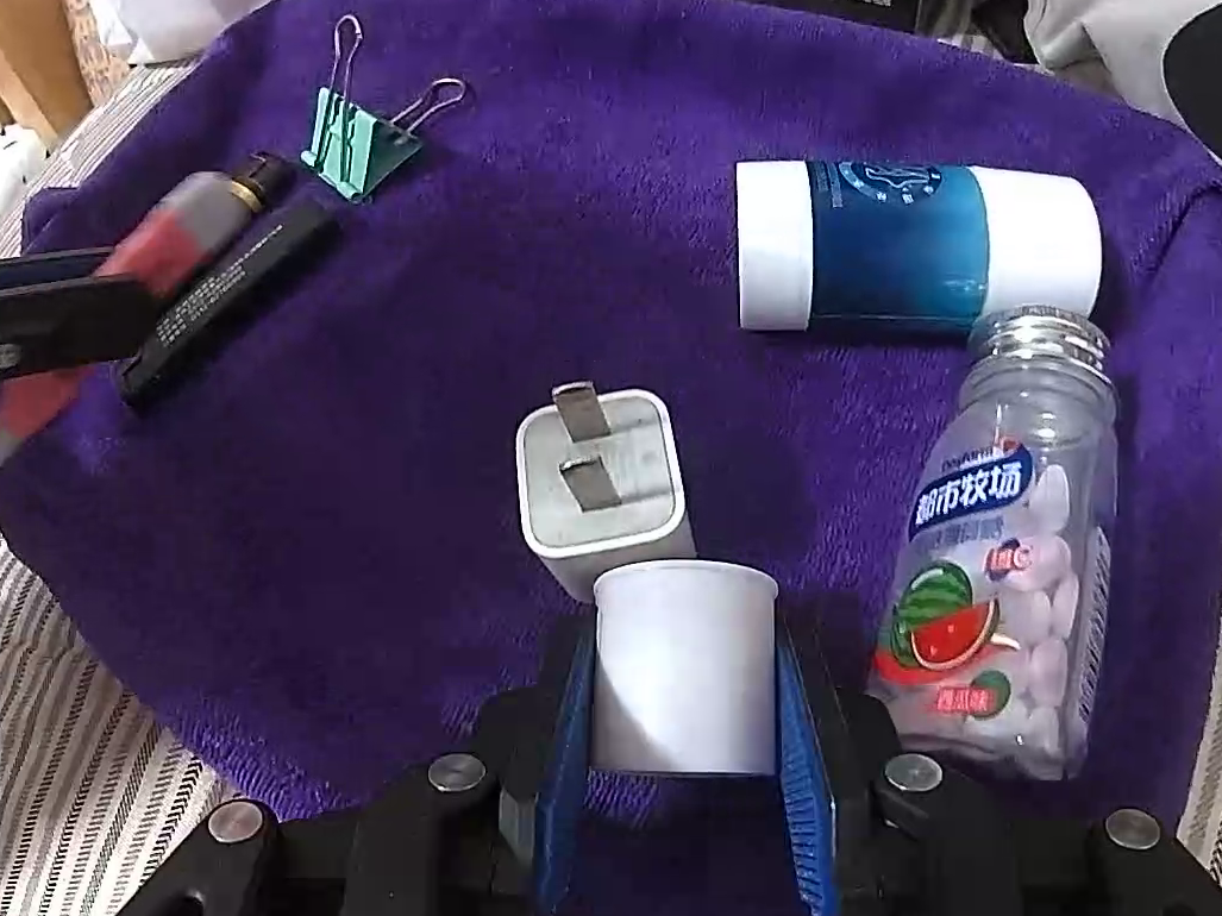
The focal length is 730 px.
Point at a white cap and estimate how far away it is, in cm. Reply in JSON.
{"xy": [772, 188], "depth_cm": 13.3}
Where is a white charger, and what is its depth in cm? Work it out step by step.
Pixel: (600, 478)
Edge pixels: (577, 383), (615, 566)
Apparent size = √((615 − 577)² + (566 − 383)²) = 187 px
True size ≈ 3.0 cm
Depth = focal length × true size ÷ apparent size = 730 × 3.0 ÷ 187 = 11.7 cm
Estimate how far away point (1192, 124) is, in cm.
13.5
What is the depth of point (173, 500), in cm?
15.3
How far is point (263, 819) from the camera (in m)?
0.07
